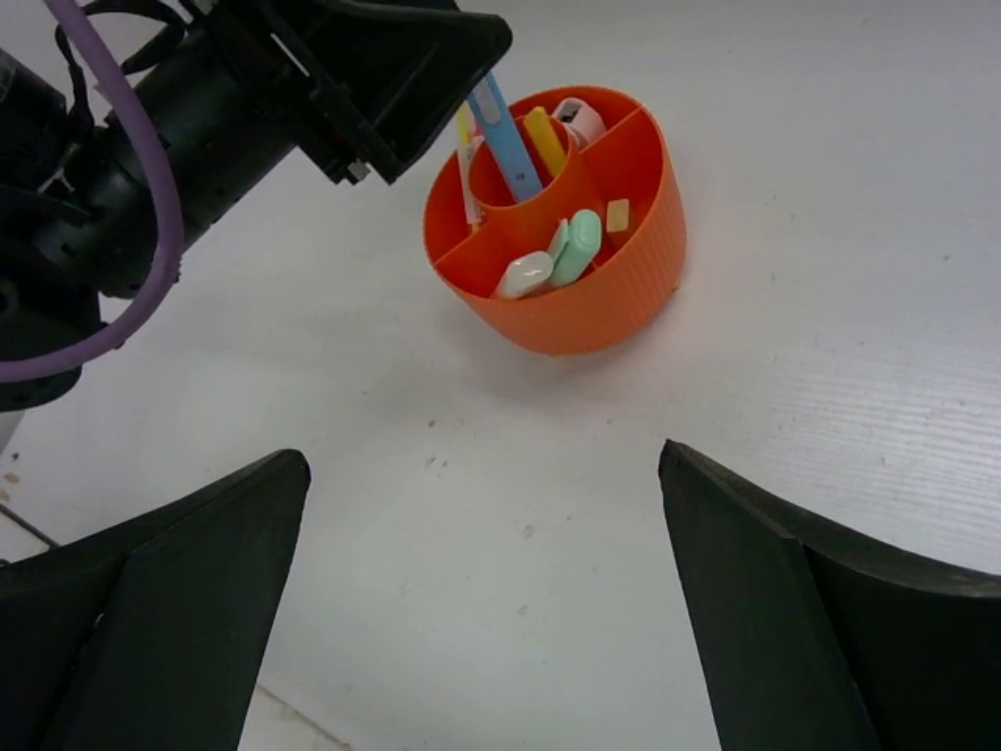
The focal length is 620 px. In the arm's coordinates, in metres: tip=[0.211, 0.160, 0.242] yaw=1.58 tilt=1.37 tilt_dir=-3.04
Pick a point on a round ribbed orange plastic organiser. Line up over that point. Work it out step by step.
Round ribbed orange plastic organiser: pixel (631, 280)
Where the gripper would land: (675, 588)
Error right in the picture ~ 0.012 m, after correcting for the viewing angle (in raw pixels, the point is left of the landing spot)
Error up in the picture ~ 0.146 m
Picture right, in the arm's axes = (cos(yaw), sin(yaw)) = (cos(1.58), sin(1.58)) = (-0.009, 1.000)
Picture up, in the arm's axes = (-sin(yaw), cos(yaw)) = (-1.000, -0.009)
Move = error right * picture right + error up * picture up = 0.012 * (-0.009, 1.000) + 0.146 * (-1.000, -0.009) = (-0.146, 0.011) m
Goal = tip + move = (0.211, 0.160) + (-0.146, 0.011) = (0.065, 0.171) m
Distance to move = sqrt((-0.146)**2 + 0.011**2) = 0.146 m
Already lined up (within 0.02 m)? 0.146 >= 0.02, so no
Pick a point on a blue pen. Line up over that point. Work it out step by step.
Blue pen: pixel (488, 105)
Where the gripper would land: (675, 588)
Error right in the picture ~ -0.030 m
Error up in the picture ~ 0.215 m
Picture right, in the arm's axes = (cos(yaw), sin(yaw)) = (cos(1.58), sin(1.58)) = (-0.009, 1.000)
Picture up, in the arm's axes = (-sin(yaw), cos(yaw)) = (-1.000, -0.009)
Move = error right * picture right + error up * picture up = -0.030 * (-0.009, 1.000) + 0.215 * (-1.000, -0.009) = (-0.215, -0.032) m
Goal = tip + move = (0.211, 0.160) + (-0.215, -0.032) = (-0.004, 0.128) m
Distance to move = sqrt((-0.215)**2 + (-0.032)**2) = 0.217 m
Already lined up (within 0.02 m)? 0.217 >= 0.02, so no
